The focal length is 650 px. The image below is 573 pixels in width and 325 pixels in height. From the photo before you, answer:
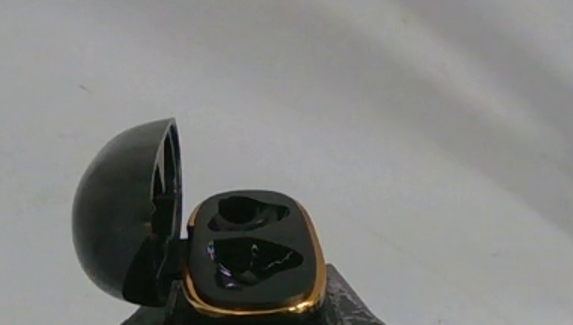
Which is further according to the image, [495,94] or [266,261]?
[495,94]

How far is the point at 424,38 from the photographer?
0.558 metres

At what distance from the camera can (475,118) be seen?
524mm

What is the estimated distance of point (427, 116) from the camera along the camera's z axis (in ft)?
1.674

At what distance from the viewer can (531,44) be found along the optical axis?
59.4 centimetres

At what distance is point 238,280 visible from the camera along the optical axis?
0.107 metres

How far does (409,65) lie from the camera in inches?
21.08

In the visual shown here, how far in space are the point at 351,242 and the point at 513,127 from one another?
192 mm

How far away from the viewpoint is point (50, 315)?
34.8cm

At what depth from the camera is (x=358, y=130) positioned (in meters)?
0.483

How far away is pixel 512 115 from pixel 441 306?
194 mm

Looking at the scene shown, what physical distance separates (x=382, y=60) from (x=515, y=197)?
0.149 metres

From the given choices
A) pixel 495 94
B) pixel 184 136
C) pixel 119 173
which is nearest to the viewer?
pixel 119 173

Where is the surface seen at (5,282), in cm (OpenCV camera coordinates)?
(-15.6, 6.7, 35.1)

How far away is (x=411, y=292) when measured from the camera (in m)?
0.420

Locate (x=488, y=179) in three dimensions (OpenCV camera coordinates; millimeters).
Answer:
(151, 14, 491)

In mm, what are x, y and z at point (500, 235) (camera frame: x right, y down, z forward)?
(153, 53, 466)

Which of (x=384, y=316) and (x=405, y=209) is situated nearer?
(x=384, y=316)

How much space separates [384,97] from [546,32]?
205 millimetres

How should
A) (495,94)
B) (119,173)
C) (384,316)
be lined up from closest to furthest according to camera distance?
(119,173)
(384,316)
(495,94)

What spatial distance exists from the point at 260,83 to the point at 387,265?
16.1 centimetres

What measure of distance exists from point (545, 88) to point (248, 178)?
291 millimetres
